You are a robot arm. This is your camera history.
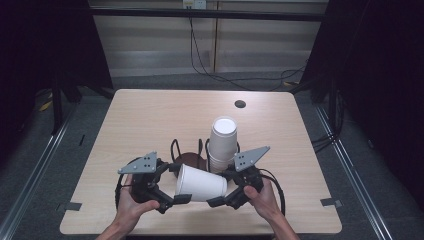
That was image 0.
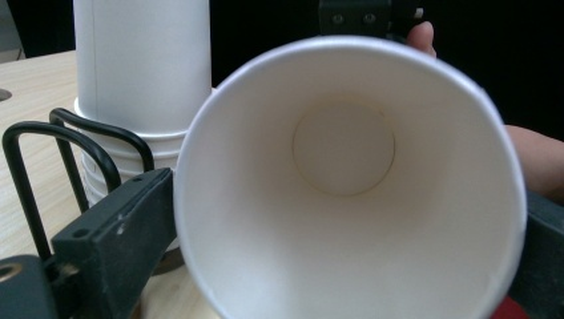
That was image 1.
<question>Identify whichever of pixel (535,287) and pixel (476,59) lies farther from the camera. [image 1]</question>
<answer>pixel (476,59)</answer>
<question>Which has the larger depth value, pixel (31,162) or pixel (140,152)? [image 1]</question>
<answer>pixel (31,162)</answer>
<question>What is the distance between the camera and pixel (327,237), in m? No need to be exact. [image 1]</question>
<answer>0.12 m</answer>
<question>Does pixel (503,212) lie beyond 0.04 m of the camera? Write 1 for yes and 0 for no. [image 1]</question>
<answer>1</answer>
